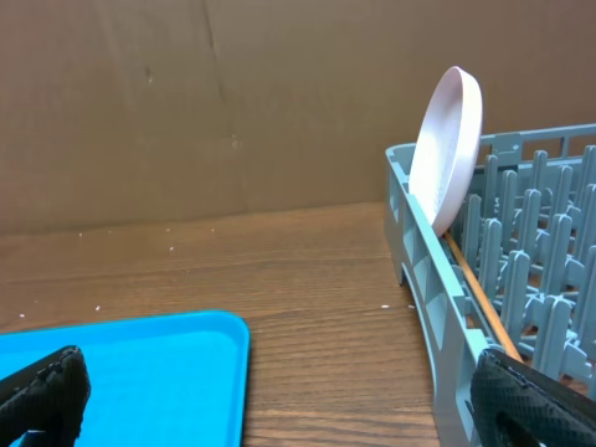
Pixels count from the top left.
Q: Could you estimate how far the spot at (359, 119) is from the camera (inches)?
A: Estimated at 22.8 in.
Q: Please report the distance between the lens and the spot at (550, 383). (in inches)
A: Its depth is about 3.0 in.
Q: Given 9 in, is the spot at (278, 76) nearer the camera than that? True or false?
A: False.
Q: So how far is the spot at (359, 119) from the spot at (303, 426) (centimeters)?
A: That's roughly 42.2 cm.
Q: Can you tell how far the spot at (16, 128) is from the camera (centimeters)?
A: Estimated at 61.4 cm.
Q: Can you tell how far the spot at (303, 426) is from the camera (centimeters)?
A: 28.6 cm from the camera.
